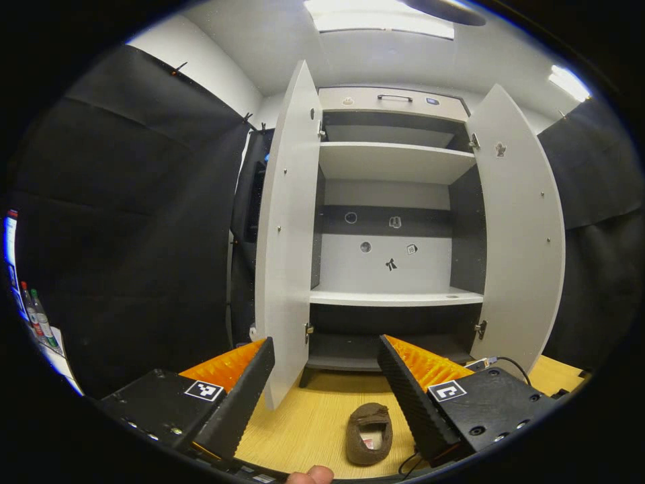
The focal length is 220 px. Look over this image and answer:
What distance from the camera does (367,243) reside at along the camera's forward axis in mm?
776

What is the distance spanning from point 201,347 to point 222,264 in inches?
19.53

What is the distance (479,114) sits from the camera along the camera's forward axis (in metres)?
0.379

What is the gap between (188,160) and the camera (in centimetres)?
82.3

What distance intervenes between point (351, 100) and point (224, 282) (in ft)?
3.490

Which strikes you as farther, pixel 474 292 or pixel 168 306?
pixel 168 306

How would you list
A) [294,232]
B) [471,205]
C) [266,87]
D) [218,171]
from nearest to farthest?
1. [294,232]
2. [471,205]
3. [218,171]
4. [266,87]

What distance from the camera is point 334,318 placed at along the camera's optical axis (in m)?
0.721

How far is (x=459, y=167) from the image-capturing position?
0.557 meters

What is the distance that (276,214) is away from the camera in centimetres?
29.9

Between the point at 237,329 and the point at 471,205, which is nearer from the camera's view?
the point at 471,205

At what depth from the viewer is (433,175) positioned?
66.7 centimetres

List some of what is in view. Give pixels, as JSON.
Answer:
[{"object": "cabinet", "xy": [393, 296]}, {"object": "cable", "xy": [519, 367]}]

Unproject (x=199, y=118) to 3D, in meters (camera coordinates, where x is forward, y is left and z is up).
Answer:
(0.850, 0.684, 0.771)

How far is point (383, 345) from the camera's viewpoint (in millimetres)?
133

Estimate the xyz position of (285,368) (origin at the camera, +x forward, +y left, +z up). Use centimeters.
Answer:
(33.1, 7.1, -26.5)

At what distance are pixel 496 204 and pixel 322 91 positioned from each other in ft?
2.298

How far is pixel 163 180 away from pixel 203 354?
93.9cm
